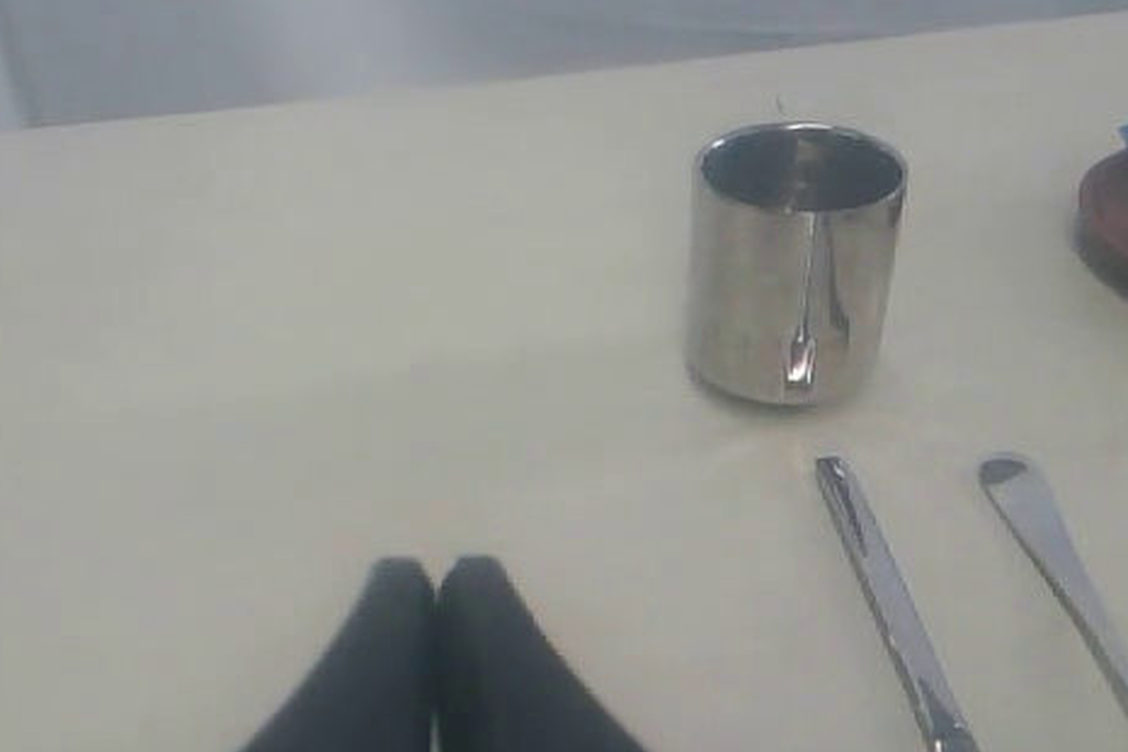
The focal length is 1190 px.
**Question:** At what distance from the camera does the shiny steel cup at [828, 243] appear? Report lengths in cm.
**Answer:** 37.4 cm

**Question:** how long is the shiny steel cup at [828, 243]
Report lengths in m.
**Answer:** 0.102 m

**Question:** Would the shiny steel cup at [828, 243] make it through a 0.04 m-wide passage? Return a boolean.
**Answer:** False

